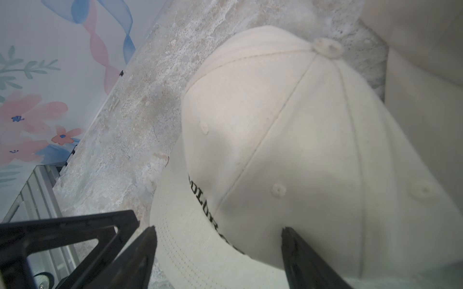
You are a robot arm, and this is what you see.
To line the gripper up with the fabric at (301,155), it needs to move 3.9 centimetres right.
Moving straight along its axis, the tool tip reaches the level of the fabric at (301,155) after 0.7 centimetres.
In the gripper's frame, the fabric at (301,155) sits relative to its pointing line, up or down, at 4.7 centimetres up.
